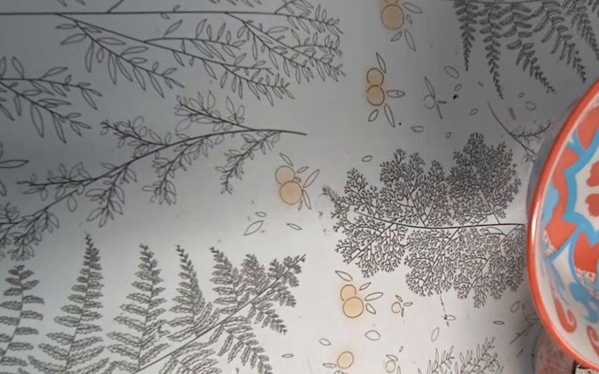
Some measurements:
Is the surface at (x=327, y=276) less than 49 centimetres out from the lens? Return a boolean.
True
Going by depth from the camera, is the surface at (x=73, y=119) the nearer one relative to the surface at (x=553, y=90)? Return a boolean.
True
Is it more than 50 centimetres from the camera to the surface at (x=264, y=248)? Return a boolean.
False
